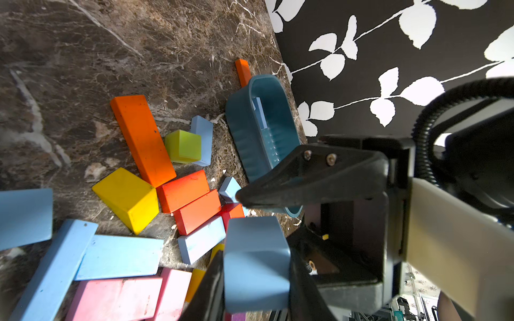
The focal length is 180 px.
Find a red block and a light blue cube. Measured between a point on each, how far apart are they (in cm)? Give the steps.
Red block: pixel (179, 192), depth ≈ 20.2 cm
Light blue cube: pixel (202, 127), depth ≈ 24.6 cm
Gap in the image plane ≈ 7.5 cm
Depth gap = 24.6 - 20.2 = 4.4 cm
Straight-line distance = √(gap in the image plane² + depth gap²) = √(7.5² + 4.4²) = 8.7 cm
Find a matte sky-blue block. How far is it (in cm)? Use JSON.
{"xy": [38, 304], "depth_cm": 10.5}
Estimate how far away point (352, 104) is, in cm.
63.7
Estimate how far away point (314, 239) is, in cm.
13.3
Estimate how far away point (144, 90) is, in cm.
20.5
